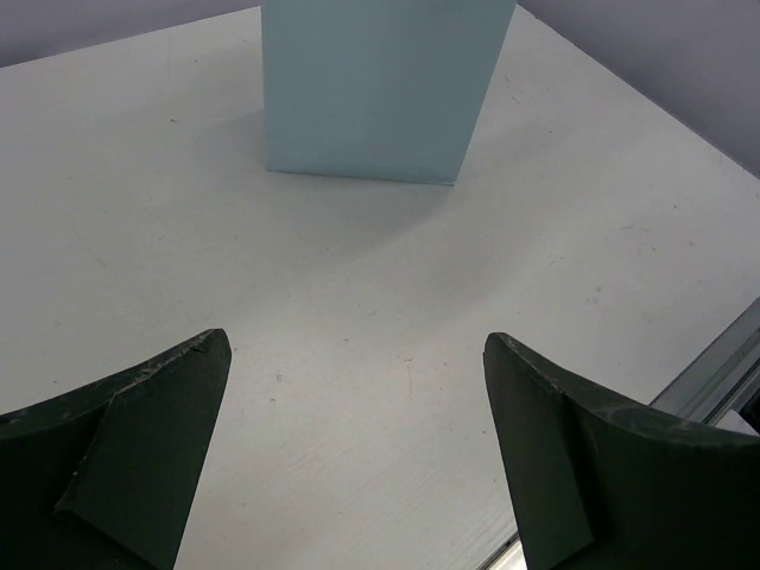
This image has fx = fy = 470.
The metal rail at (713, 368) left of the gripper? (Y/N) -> N
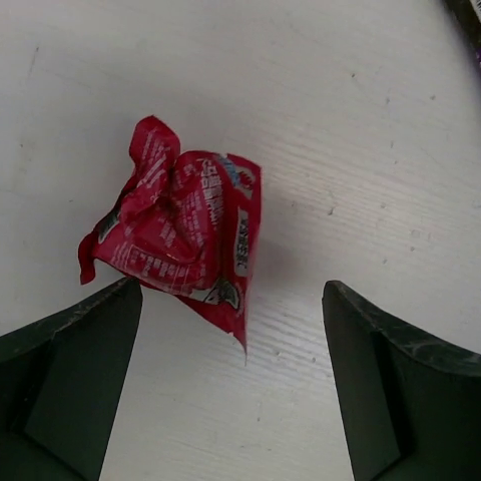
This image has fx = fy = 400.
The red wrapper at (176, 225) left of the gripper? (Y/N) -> Y
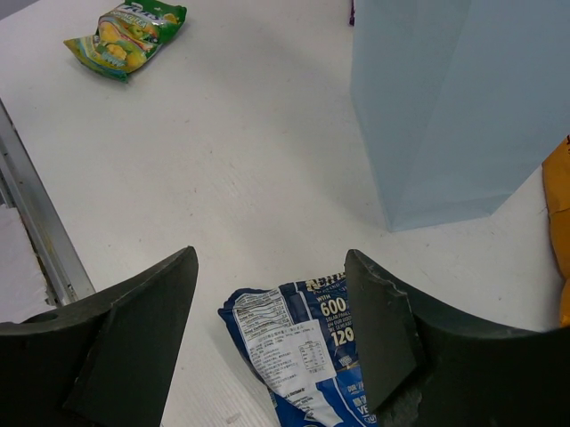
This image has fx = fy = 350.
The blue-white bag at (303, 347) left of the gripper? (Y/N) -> N
